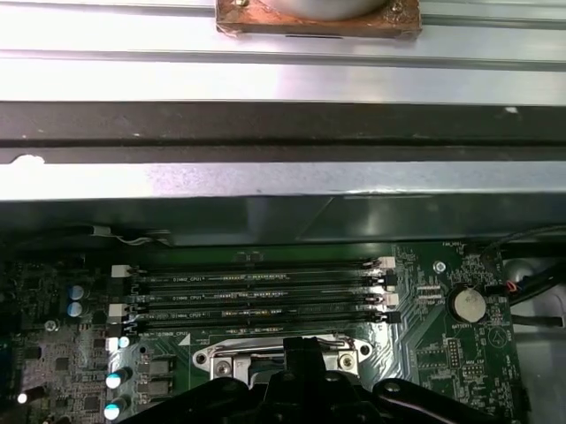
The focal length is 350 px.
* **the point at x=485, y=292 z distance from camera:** 21.8 centimeters.
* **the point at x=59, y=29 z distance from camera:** 24.9 centimeters.
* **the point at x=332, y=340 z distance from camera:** 20.2 centimeters.
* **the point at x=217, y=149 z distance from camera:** 6.6 centimeters.
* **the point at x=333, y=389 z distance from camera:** 10.8 centimeters.
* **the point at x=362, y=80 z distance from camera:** 26.2 centimeters.
